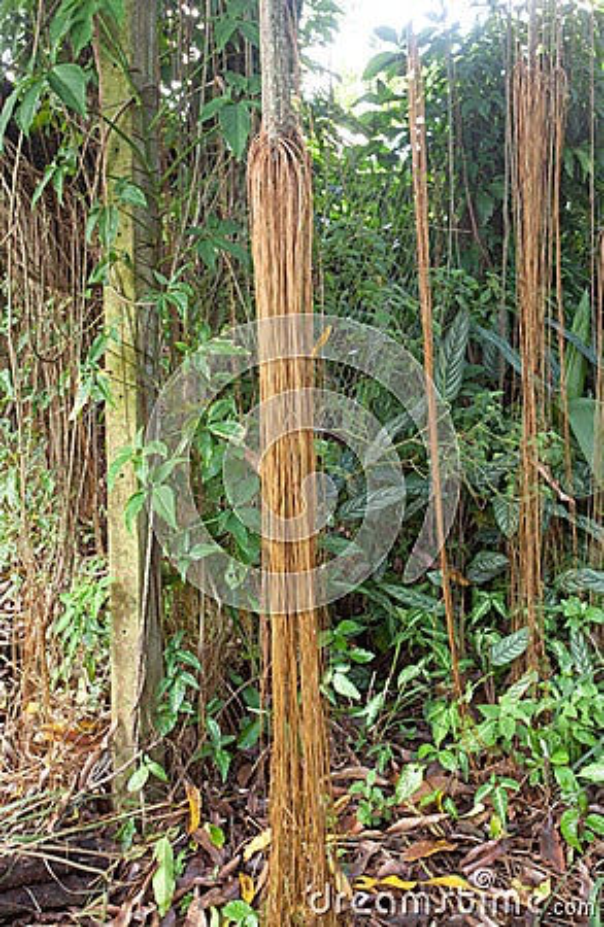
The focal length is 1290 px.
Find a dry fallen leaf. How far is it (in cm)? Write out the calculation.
Pixel: (415, 822)
Edges: (388, 829), (446, 816)
Apparent span = √((446 - 388)² + (829 - 816)²) = 59 px
True span ≈ 17.2 cm
Depth = focal length · true span / apparent span = 1290 · 17.2 / 59 = 376.1 cm
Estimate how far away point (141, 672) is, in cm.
371.8
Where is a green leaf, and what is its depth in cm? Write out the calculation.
Pixel: (452, 357)
Edges: (444, 398), (462, 310)
Apparent span = √((462 - 444)² + (398 - 310)²) = 90 px
True span ≈ 31.4 cm
Depth = focal length · true span / apparent span = 1290 · 31.4 / 90 = 450.1 cm
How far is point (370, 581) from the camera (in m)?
4.326
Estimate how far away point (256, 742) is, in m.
3.996
